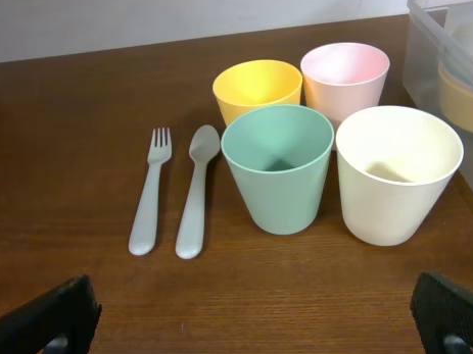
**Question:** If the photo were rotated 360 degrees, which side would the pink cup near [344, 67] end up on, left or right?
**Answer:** Right

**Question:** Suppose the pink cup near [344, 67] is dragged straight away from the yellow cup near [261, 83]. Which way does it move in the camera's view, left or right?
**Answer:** Right

